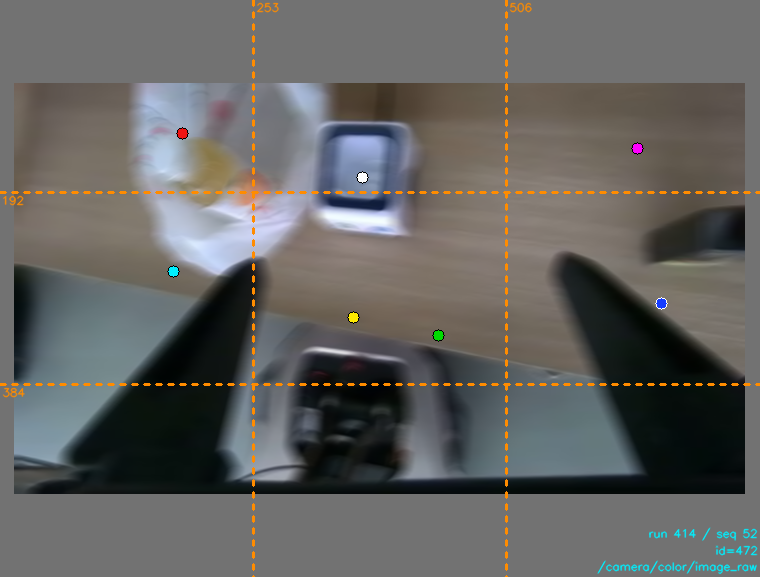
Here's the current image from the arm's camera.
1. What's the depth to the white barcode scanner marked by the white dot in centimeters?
39.8
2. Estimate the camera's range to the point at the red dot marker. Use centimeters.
46.2
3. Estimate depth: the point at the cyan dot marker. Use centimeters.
51.8
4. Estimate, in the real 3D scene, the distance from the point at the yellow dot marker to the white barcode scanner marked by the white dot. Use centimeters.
16.3
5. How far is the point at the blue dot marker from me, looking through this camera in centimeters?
37.6
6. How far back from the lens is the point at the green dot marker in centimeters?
42.4
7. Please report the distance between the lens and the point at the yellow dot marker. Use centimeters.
45.0
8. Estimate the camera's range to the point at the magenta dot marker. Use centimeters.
38.7
